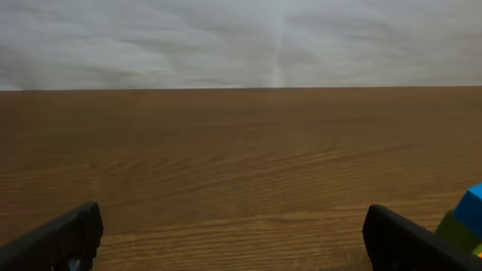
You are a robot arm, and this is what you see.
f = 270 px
Prompt: gripper has to go left to reach the blue cube @ (x=479, y=211)?
Response: No.

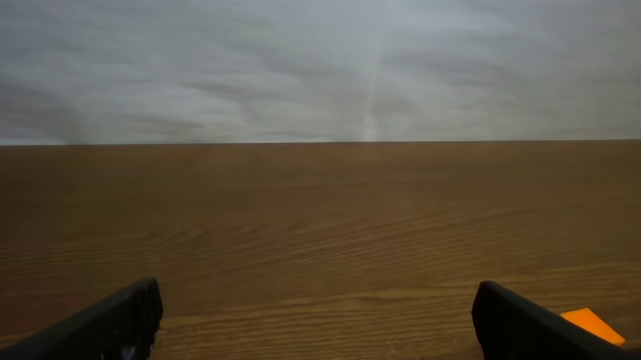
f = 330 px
Prompt: gripper has to go left to reach the small orange plastic cube?
Response: No.

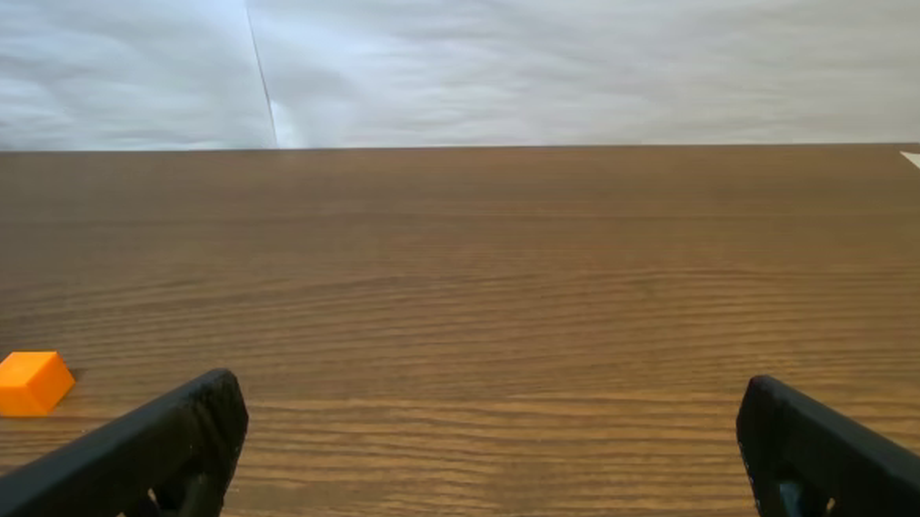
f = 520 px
Prompt: gripper has to go left to reach the orange cube?
Response: Yes.

